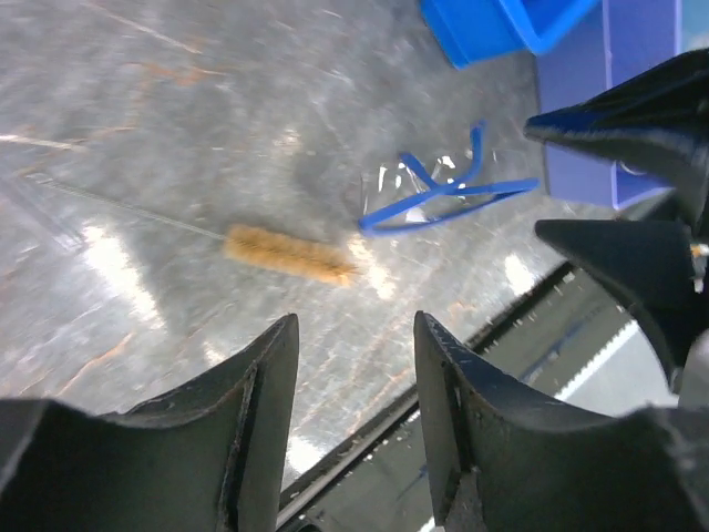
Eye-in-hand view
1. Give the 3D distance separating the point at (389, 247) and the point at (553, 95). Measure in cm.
19
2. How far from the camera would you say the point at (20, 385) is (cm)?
26
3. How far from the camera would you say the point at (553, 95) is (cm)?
36
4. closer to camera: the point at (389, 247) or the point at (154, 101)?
point at (154, 101)
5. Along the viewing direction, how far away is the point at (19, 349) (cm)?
26
